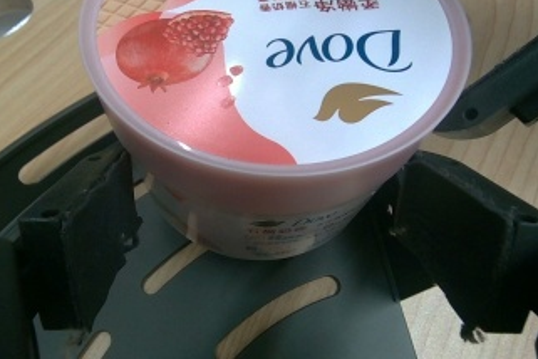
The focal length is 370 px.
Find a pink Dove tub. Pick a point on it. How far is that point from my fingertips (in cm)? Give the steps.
Where the fingertips would meet: pixel (264, 182), depth ≈ 11.4 cm
Pink Dove tub: pixel (279, 83), depth ≈ 7.0 cm
Forward = object depth − fingertip depth = 7.0 − 11.4 = -4.4 cm
Right of the fingertips ≈ -0.1 cm
Down from the fingertips ≈ -2.2 cm
Total distance = √(forward² + right² + down²) = √((-4.4)² + (-0.1)² + (-2.2)²) = 4.9 cm
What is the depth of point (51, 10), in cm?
24.6
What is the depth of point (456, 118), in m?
0.094
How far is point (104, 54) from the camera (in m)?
0.073
